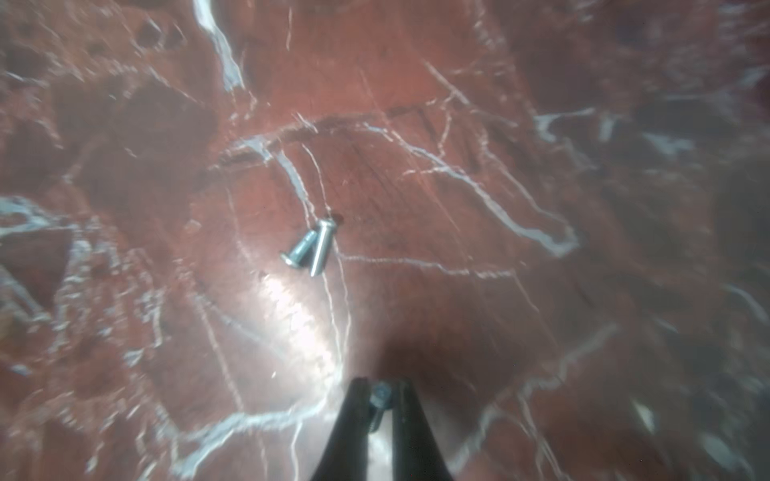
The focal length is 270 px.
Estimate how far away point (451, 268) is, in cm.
10.7
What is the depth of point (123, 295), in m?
0.121
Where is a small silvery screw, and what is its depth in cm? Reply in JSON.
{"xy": [292, 259], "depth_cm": 11.1}
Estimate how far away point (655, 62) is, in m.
0.100
